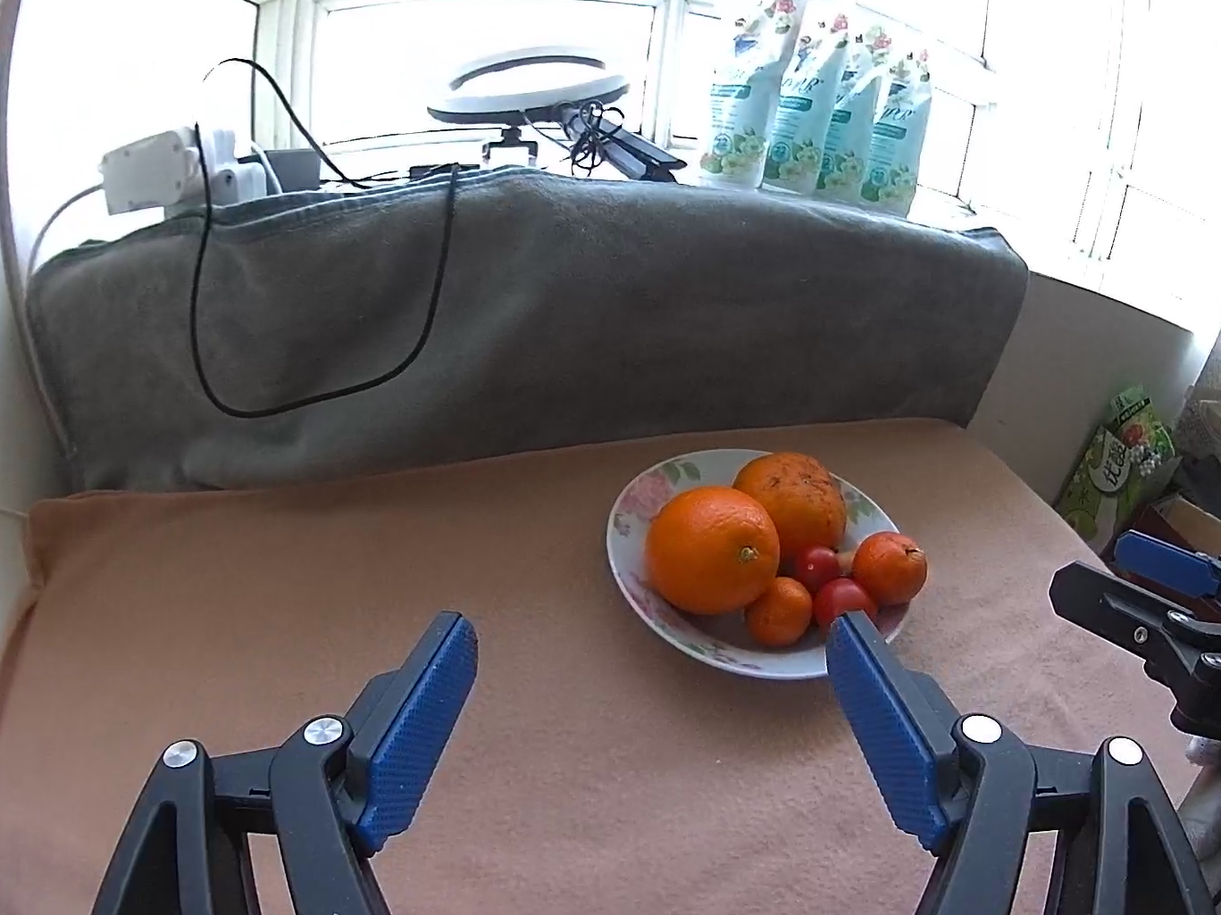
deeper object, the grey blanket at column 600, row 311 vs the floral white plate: the grey blanket
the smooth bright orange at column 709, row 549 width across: 6 cm
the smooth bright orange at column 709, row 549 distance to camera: 24 cm
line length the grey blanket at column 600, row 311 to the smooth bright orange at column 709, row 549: 16 cm
